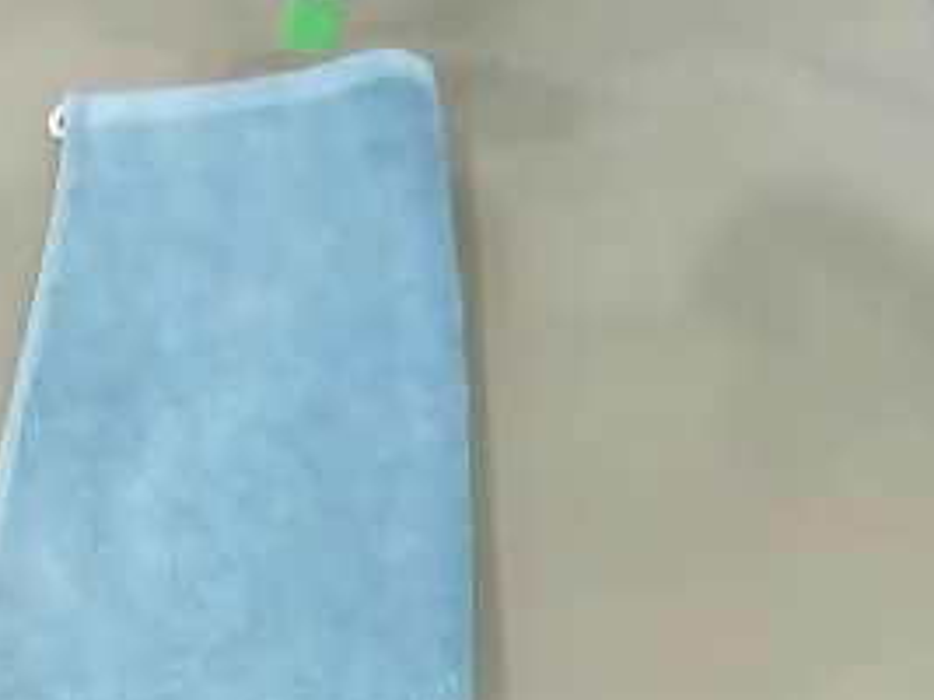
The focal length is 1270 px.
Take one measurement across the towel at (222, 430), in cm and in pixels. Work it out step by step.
Real size ~ 17.8 cm
Edges: (5, 428), (467, 433)
Size in the image = sqrt((467 - 5)**2 + (433 - 428)**2) = 462 px
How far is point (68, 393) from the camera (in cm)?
48.2
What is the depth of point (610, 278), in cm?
53.4
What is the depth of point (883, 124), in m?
0.61
